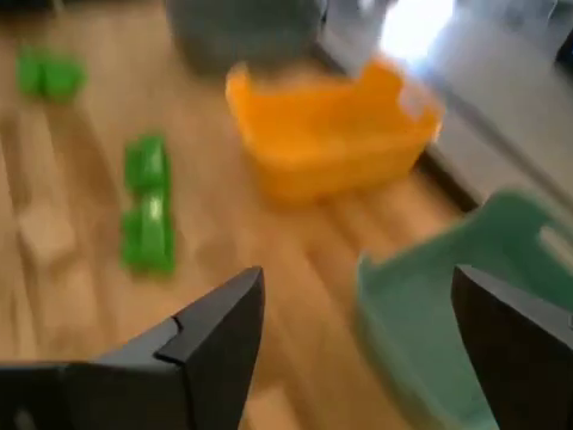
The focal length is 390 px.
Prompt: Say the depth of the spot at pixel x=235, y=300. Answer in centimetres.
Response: Approximately 8.5cm.

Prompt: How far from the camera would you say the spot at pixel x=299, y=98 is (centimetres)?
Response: 45.9cm, roughly.

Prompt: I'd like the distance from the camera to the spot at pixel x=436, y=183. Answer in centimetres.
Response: The camera is 44.0cm from the spot at pixel x=436, y=183.

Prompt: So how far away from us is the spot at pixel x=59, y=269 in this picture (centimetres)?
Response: Approximately 34.9cm.

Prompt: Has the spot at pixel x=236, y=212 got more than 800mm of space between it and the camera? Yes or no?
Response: No.

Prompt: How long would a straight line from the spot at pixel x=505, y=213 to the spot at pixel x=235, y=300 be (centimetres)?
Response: Estimated: 34.2cm.

